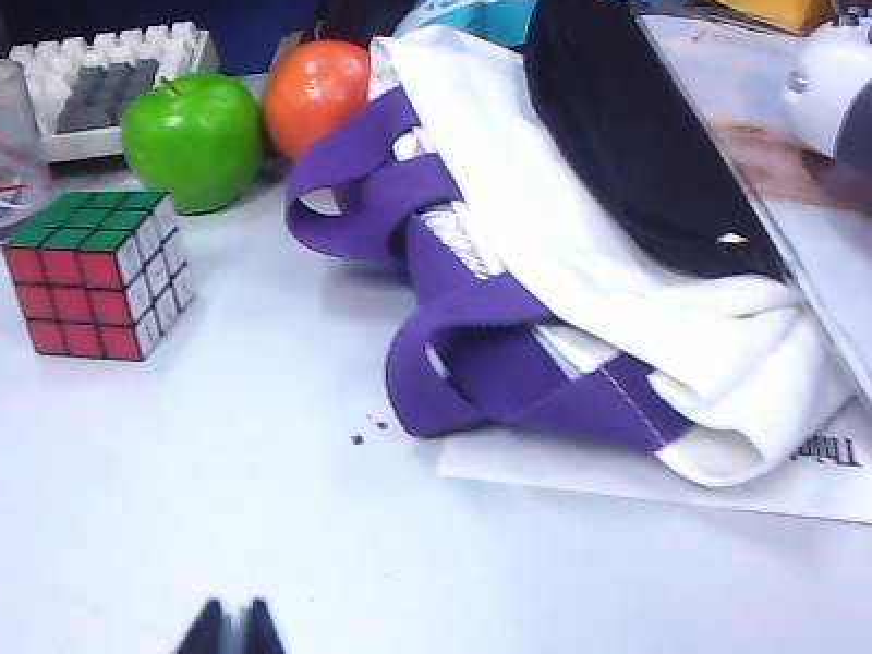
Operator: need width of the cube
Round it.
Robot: approximately 8 cm
